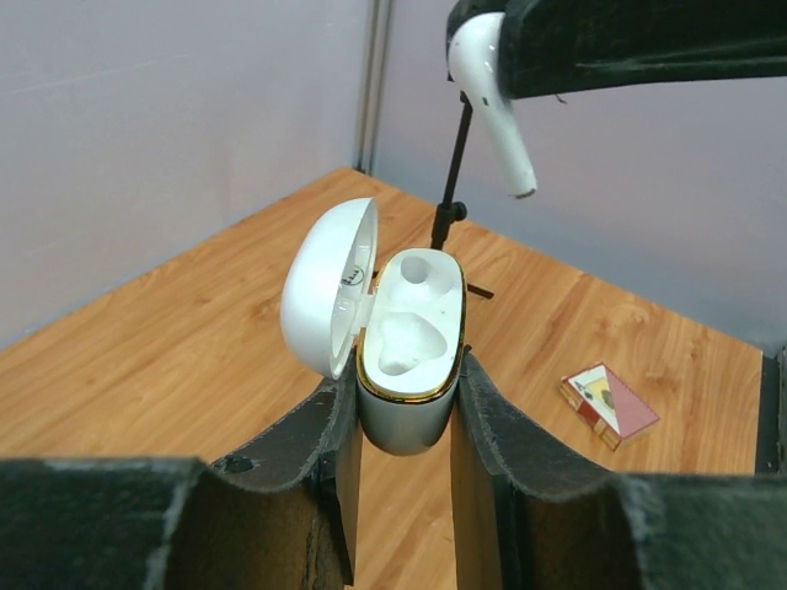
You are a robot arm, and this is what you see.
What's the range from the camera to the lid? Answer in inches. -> 4.1
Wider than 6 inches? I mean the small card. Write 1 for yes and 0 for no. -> 0
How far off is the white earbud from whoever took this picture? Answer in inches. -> 3.4
